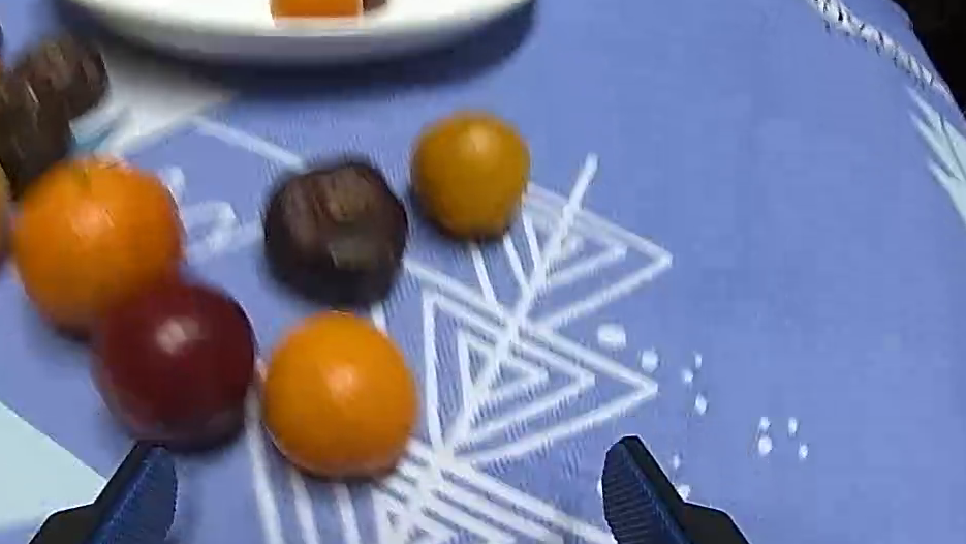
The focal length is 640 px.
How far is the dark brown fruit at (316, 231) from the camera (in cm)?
17.4
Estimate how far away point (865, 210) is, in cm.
23.2
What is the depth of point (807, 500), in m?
0.150
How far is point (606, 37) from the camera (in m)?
0.288
